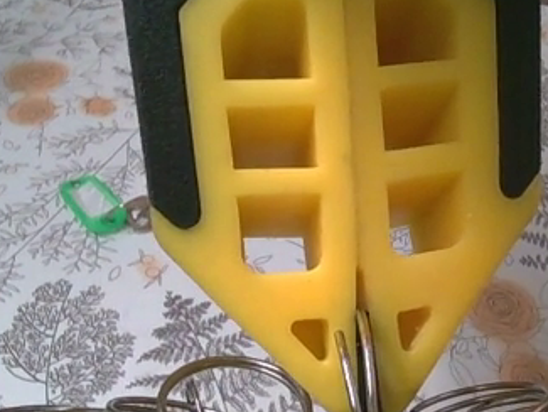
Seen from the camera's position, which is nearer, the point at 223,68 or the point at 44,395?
the point at 223,68

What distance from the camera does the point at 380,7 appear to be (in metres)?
0.084

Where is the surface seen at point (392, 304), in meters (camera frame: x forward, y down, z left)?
(0.087, 0.013, -0.016)

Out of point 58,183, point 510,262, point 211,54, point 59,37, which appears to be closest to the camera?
point 211,54

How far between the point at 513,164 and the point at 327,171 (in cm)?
2.6

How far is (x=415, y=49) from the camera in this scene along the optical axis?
91 millimetres

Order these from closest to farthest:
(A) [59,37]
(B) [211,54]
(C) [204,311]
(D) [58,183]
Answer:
(B) [211,54] → (C) [204,311] → (D) [58,183] → (A) [59,37]

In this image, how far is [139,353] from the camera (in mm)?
295

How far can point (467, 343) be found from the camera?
11.88 inches

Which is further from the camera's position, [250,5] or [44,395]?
[44,395]

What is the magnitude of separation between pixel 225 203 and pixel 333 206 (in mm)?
14

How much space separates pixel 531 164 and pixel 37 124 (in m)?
0.377

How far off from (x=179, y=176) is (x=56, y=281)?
0.850ft

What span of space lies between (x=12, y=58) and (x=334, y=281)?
0.439 meters

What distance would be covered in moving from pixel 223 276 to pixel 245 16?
33mm

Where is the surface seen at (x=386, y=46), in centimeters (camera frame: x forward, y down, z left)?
(9.1, -2.2, -1.6)

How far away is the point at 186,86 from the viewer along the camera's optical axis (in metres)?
0.082

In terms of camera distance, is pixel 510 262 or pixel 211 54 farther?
pixel 510 262

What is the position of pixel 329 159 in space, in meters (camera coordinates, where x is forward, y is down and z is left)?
(0.083, -0.006, -0.007)

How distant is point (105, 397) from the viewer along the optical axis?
278 mm

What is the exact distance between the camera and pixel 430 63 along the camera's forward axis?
84mm

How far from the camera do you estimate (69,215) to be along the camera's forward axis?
14.09 inches

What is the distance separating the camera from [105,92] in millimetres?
446
